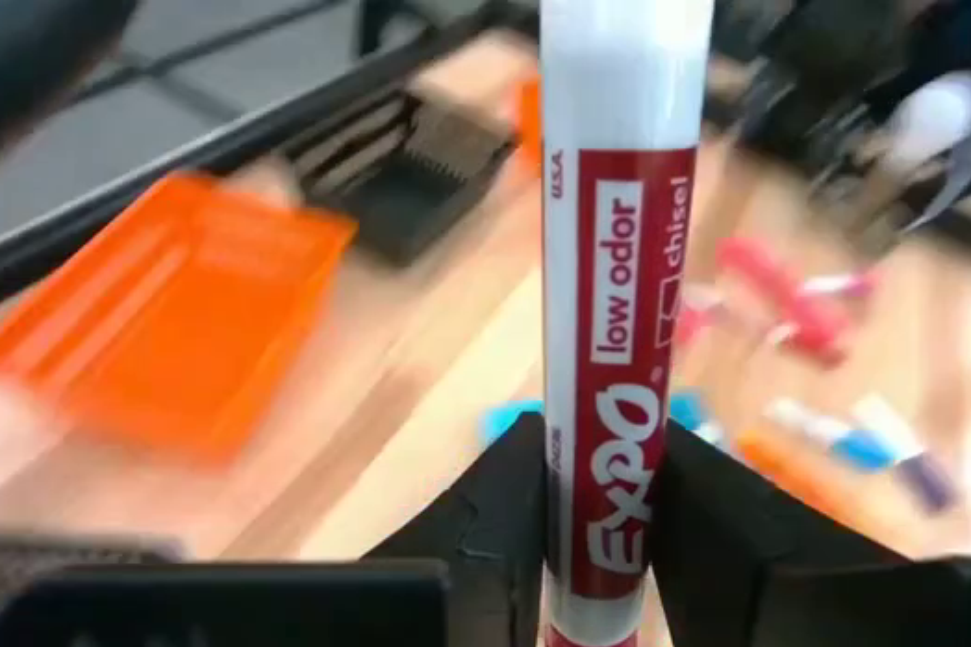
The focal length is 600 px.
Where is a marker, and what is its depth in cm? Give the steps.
Location: (853, 444)
Opposite edges: (773, 400), (890, 464)
Apparent size = √((890 − 773)² + (464 − 400)²) = 133 px
True size ≈ 8.8 cm
Distance from the camera = focal length × true size ÷ apparent size = 600 × 8.8 ÷ 133 = 39.7 cm
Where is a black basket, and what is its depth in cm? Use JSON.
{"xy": [399, 160], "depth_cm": 50.2}
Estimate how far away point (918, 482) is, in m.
0.408
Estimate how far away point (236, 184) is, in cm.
43.7
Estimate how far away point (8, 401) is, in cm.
30.0
